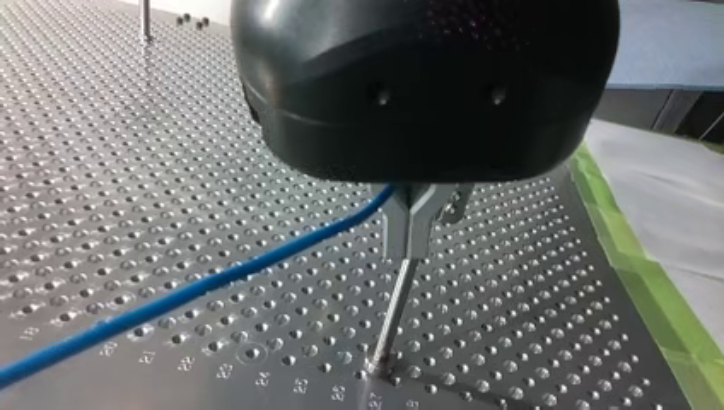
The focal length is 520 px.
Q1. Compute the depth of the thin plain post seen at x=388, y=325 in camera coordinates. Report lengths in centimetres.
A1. 27.3cm or so.

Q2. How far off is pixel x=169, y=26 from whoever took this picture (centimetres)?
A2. Close to 75.7cm.

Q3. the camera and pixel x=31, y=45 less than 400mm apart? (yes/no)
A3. No

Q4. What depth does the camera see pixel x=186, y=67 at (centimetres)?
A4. Close to 63.2cm.

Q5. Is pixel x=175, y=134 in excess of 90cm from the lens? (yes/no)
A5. No

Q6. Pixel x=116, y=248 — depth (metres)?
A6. I'd estimate 0.332m.

